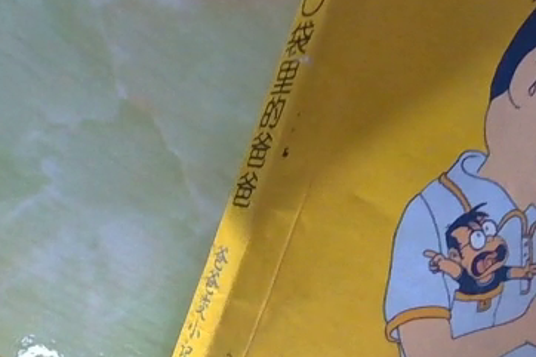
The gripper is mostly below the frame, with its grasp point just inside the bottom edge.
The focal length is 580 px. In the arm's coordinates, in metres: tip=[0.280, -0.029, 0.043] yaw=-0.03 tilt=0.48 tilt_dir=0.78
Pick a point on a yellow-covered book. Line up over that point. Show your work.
Yellow-covered book: at (501, 191)
Going straight down, the gripper lands at: (271, 309)
Error right in the image ≈ 0.051 m
Error up in the image ≈ 0.021 m
Image right, in the arm's axes = (cos(yaw), sin(yaw)) = (cos(-0.03), sin(-0.03)) = (1.000, -0.030)
Image up, in the arm's axes = (-sin(yaw), cos(yaw)) = (0.030, 1.000)
Move = error right × image right + error up × image up = 0.051 × (1.000, -0.030) + 0.021 × (0.030, 1.000) = (0.052, 0.019) m
Target = tip + move = (0.280, -0.029) + (0.052, 0.019) = (0.332, -0.010) m
Distance to move = √(0.052² + 0.019²) = 0.055 m
Already lined up (within 0.02 m)? 0.055 ≥ 0.02, so no
